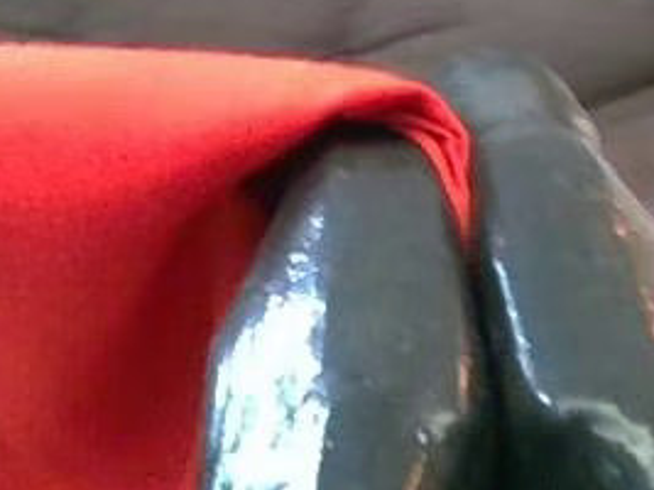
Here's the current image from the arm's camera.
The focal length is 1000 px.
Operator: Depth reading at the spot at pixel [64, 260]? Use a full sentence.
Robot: The distance from the camera to the spot at pixel [64, 260] is 7 cm.
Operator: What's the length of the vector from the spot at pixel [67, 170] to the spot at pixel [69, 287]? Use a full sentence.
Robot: Measured point to point, the spot at pixel [67, 170] and the spot at pixel [69, 287] are 1 cm apart.
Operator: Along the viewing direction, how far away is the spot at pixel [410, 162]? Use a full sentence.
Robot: The spot at pixel [410, 162] is at a depth of 7 cm.
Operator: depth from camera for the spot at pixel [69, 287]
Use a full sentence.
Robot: The spot at pixel [69, 287] is at a depth of 7 cm.
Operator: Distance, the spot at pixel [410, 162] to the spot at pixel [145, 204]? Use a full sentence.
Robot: Between the spot at pixel [410, 162] and the spot at pixel [145, 204], the distance is 2 cm.
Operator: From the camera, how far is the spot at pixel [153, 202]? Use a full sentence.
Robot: The spot at pixel [153, 202] sits 7 cm from the camera.
